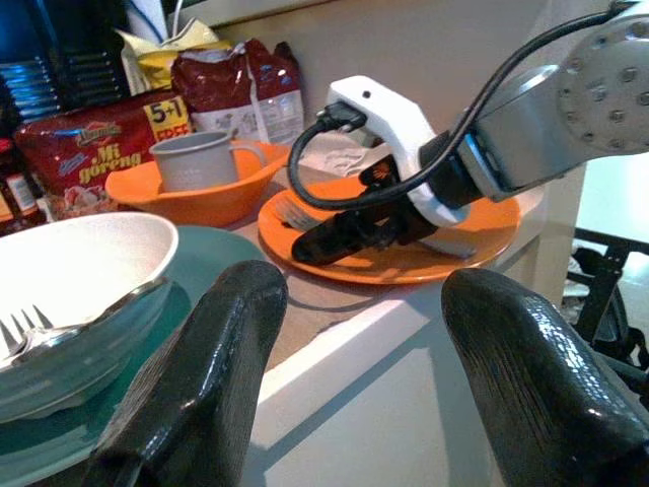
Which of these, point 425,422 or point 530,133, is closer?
point 530,133

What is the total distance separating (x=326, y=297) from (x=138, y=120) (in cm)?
34.5

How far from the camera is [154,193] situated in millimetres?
431

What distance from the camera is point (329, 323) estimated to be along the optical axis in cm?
25.3

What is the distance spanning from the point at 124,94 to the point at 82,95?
0.191ft

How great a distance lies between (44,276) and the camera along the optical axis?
262 millimetres

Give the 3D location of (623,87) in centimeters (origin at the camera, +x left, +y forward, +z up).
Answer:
(-12.0, 16.9, 6.4)

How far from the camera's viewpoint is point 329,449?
0.28m

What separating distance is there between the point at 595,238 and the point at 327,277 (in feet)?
1.22

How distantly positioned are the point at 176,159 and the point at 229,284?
34.6 centimetres

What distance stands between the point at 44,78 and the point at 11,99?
0.165 feet

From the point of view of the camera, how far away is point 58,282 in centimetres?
26.3

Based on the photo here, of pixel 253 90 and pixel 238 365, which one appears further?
pixel 253 90

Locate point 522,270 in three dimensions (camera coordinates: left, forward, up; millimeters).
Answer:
(-192, 411, -27)

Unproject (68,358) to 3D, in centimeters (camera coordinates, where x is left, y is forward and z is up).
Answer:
(10.1, 15.6, -4.4)

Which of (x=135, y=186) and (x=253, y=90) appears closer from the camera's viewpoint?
(x=135, y=186)

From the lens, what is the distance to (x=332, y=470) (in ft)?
0.96

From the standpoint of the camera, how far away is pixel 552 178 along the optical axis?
21.1 cm

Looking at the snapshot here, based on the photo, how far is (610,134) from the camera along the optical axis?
7.06 inches

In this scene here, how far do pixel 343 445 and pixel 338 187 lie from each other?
0.824 feet

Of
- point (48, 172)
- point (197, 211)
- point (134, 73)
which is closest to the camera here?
point (197, 211)

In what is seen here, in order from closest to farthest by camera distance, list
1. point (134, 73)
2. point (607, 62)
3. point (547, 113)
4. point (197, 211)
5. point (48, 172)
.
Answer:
point (607, 62)
point (547, 113)
point (197, 211)
point (48, 172)
point (134, 73)

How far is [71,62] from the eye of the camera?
1.877 ft
